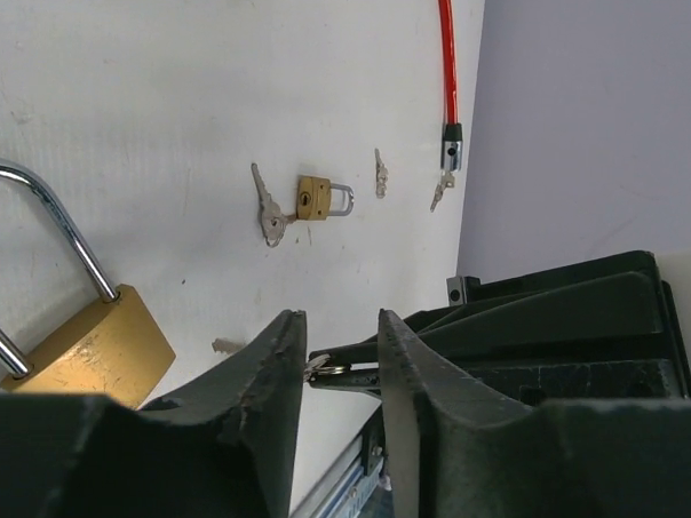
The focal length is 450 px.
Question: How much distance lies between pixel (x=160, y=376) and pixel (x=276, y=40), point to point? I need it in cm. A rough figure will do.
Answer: 20 centimetres

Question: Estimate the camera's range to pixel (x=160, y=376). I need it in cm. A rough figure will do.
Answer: 20 centimetres

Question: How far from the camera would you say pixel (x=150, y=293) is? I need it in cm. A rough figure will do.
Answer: 21 centimetres

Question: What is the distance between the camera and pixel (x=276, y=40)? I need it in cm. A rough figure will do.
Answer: 26 centimetres

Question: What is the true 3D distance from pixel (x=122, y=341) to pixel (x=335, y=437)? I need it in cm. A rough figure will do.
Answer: 30 centimetres

